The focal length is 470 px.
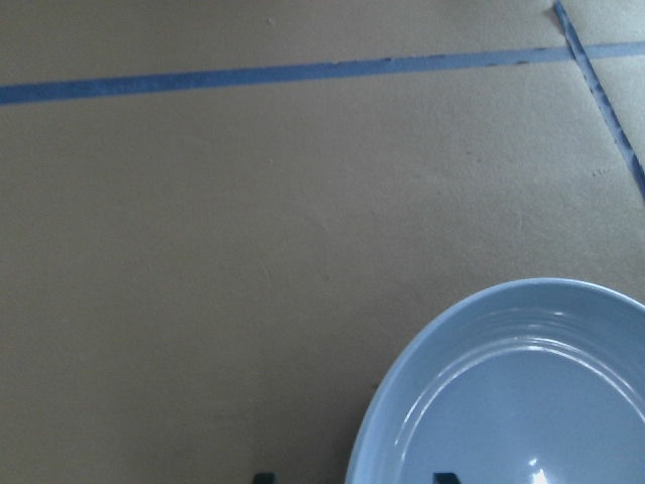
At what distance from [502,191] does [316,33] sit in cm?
12.8

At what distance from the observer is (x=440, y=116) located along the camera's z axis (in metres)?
0.251

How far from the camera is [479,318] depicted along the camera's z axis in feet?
0.633

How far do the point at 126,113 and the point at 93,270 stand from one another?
0.072 meters

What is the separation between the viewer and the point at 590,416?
0.206 m

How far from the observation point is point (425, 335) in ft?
0.599

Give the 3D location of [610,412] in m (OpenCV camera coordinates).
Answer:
(0.128, 0.075, 0.209)

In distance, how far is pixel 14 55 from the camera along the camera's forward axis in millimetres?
203

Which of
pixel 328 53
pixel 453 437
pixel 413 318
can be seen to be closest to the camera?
pixel 453 437

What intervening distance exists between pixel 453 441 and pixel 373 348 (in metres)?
0.048

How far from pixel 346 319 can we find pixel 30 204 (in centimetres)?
13.6

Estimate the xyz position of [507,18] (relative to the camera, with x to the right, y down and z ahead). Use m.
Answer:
(0.114, -0.140, 0.289)

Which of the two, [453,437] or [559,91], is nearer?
[453,437]

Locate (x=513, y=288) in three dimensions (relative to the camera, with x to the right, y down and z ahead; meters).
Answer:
(0.079, 0.018, 0.194)

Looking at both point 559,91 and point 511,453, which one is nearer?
point 511,453

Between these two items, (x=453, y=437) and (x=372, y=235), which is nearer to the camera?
(x=453, y=437)

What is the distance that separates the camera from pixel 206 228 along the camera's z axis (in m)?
0.201

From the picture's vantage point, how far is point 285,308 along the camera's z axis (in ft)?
0.652

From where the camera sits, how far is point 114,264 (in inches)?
7.35

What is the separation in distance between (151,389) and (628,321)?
7.93 inches

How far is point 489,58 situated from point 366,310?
0.560 ft

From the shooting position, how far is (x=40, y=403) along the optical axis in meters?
0.166

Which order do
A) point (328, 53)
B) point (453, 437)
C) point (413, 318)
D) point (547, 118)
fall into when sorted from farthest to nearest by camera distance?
point (547, 118) → point (328, 53) → point (413, 318) → point (453, 437)
